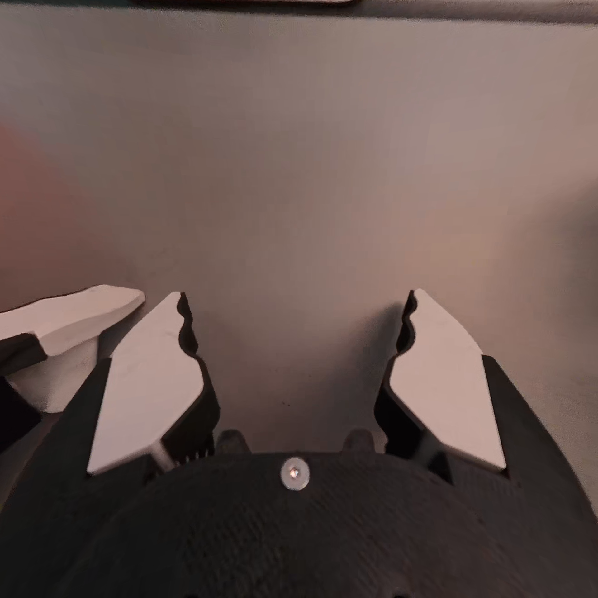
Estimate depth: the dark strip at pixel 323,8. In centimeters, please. Estimated at 20.5 cm.
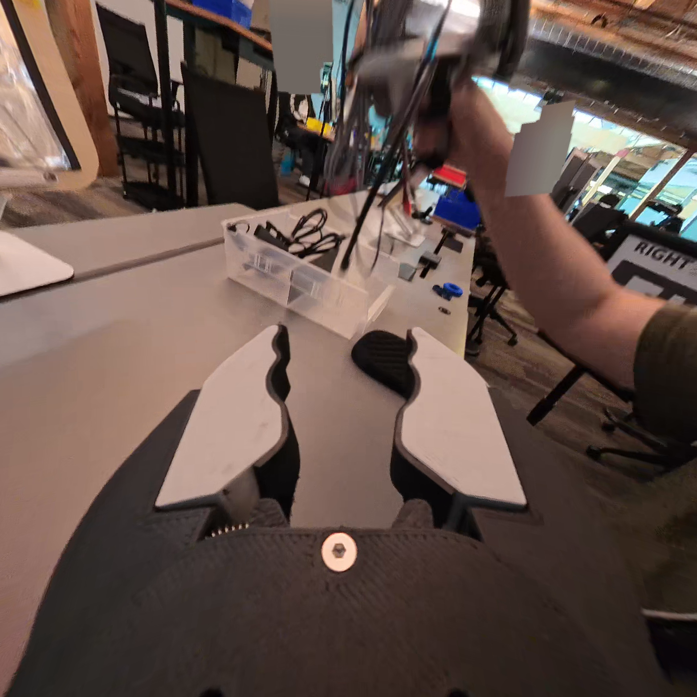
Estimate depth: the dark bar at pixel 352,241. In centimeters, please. Estimated at 39.4 cm.
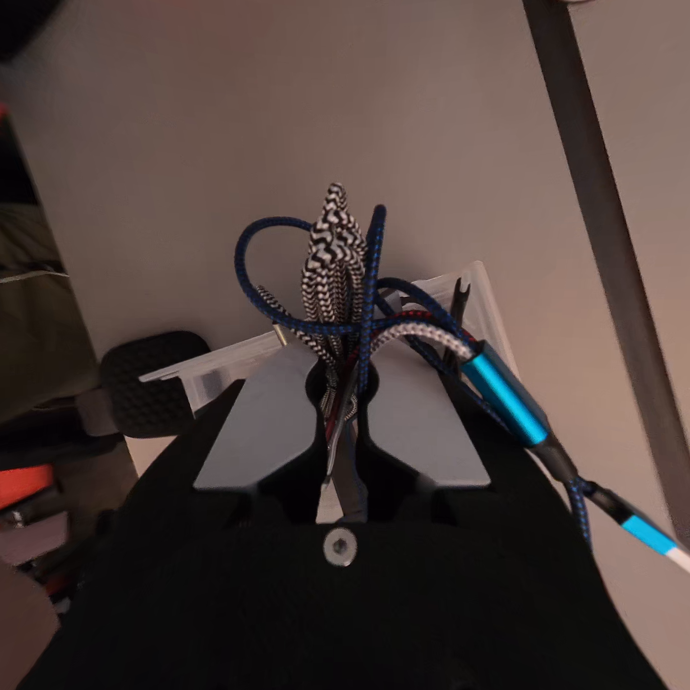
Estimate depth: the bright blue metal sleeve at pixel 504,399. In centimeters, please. Estimated at 7.1 cm.
